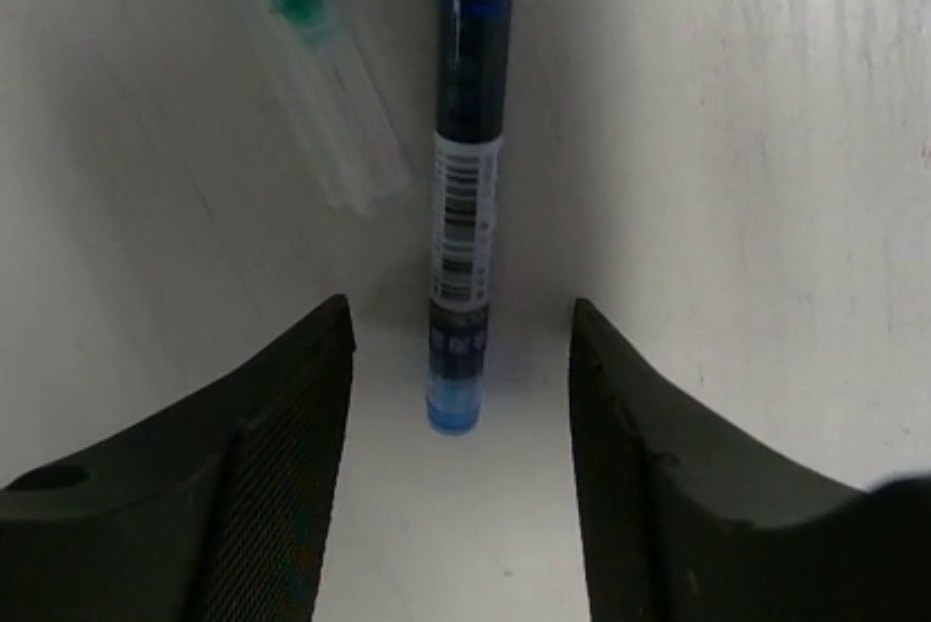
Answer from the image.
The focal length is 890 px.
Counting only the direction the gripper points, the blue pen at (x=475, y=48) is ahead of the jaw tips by 0.009 metres.
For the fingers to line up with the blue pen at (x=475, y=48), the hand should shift 0.004 metres to the right.
